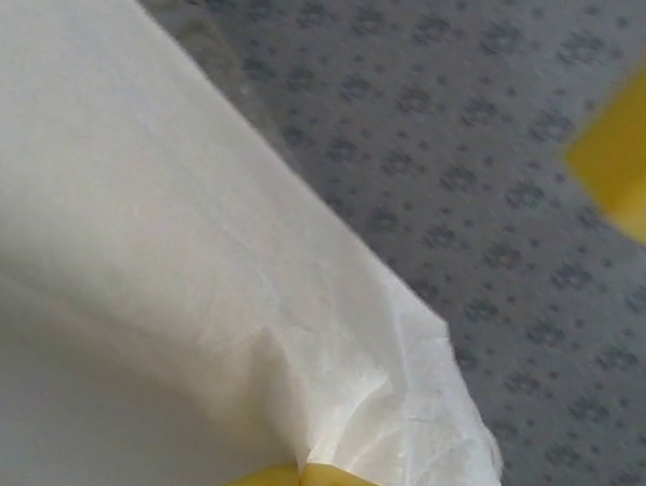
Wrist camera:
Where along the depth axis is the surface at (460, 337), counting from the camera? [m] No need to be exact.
Close to 0.86 metres.
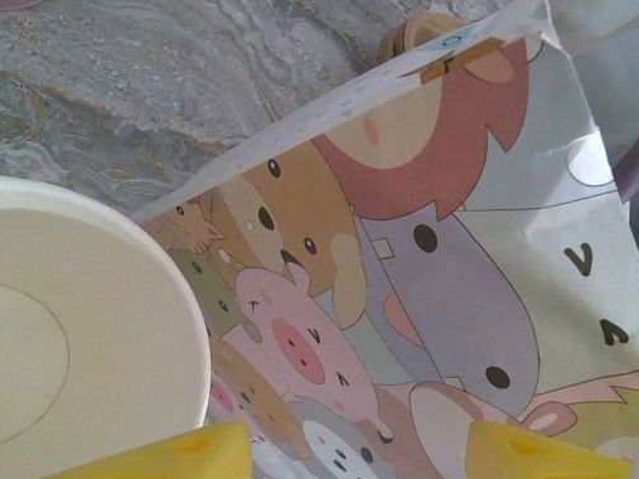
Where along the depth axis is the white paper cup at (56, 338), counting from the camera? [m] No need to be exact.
Close to 0.20 metres.
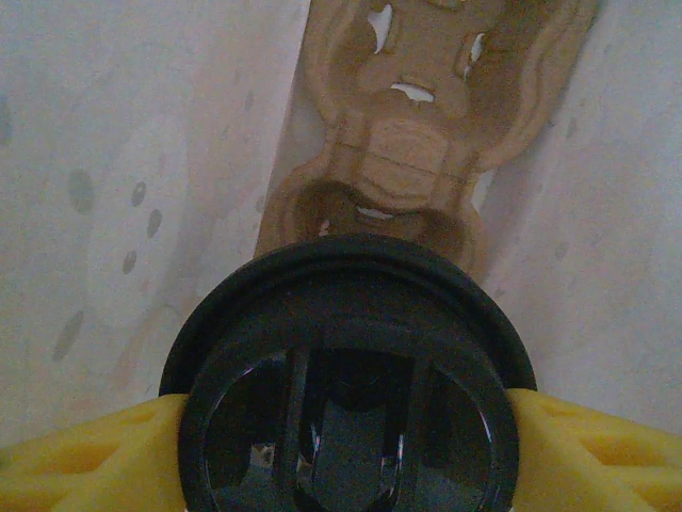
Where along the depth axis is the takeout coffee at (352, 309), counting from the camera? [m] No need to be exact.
Close to 0.08 metres.
